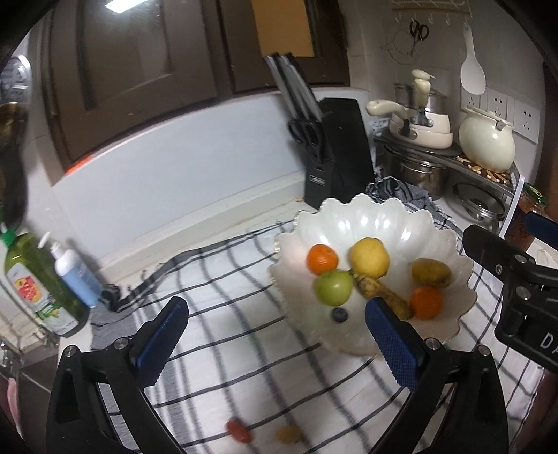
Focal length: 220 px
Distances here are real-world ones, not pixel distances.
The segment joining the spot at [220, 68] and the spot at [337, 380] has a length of 56.6 cm.
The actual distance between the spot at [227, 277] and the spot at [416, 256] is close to 31.9 cm.
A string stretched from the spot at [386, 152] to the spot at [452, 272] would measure 35.7 cm.
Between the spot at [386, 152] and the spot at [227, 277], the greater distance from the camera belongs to the spot at [386, 152].
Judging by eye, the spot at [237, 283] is 33.6 cm from the camera.
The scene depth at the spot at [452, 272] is 22.9 cm.
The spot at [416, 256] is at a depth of 30.1 cm.
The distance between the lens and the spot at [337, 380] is 19.9 cm.
